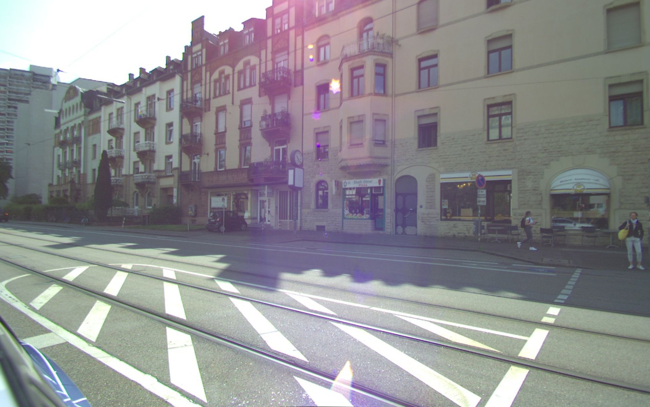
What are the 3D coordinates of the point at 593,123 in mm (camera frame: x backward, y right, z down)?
(-15348, 12413, -3466)

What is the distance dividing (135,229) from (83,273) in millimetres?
22843

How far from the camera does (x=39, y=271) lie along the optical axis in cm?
817

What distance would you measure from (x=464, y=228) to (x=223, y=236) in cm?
1501

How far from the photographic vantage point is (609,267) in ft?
35.4

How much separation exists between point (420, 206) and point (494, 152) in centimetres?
475

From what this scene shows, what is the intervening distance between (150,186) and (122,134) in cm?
1025

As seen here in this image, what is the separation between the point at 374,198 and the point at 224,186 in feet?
42.9

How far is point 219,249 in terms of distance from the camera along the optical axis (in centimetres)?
1448

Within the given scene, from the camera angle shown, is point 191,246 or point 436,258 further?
point 191,246

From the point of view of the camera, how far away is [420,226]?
1986 cm

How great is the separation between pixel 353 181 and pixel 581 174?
11.9 m

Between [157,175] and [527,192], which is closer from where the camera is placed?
[527,192]

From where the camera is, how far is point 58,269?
8.41 m

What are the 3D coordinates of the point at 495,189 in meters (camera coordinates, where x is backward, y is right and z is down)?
(-18.44, 9.57, -0.67)

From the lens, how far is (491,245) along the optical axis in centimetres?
1589

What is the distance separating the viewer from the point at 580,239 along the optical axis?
15439 millimetres

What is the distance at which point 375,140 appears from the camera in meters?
21.1

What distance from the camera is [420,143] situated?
20.7m

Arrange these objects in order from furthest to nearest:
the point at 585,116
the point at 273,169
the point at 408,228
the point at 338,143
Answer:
the point at 273,169 → the point at 338,143 → the point at 408,228 → the point at 585,116

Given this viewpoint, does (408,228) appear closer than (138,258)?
No

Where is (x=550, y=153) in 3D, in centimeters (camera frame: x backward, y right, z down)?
(-1627, 1110, -229)

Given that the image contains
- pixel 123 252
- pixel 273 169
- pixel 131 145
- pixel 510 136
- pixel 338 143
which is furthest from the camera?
pixel 131 145
